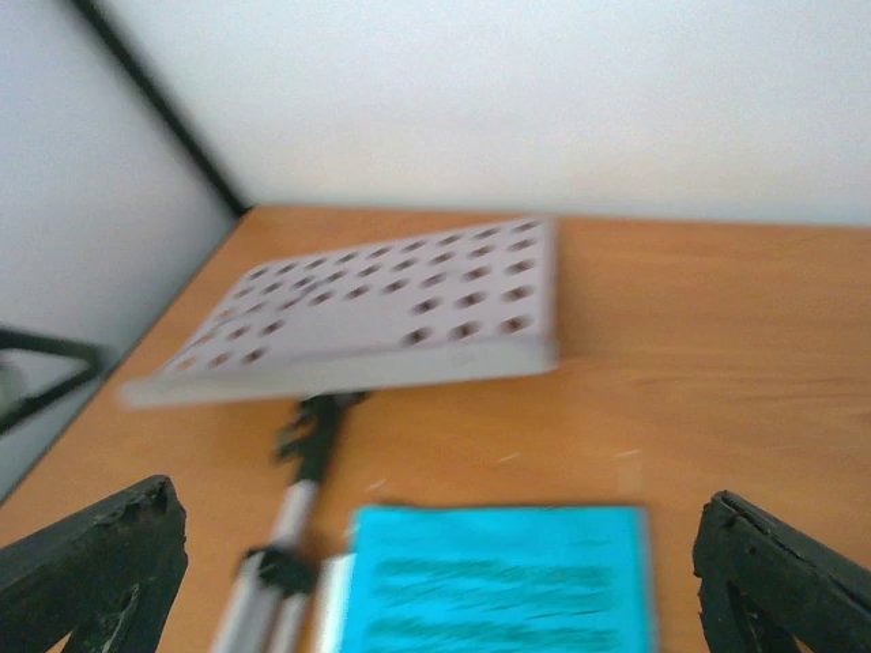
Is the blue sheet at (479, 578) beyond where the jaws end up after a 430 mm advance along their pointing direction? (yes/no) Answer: no
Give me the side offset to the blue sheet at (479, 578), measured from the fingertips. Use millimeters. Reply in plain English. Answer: I'd say 27 mm to the right.
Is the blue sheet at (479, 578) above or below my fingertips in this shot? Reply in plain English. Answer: The blue sheet at (479, 578) appears below the fingertips in the shot.
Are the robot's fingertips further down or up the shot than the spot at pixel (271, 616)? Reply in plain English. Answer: In the shot, the robot's fingertips appear further up.
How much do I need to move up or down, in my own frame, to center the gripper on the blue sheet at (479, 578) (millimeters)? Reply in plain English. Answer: 256 mm down relative to the gripper axis.
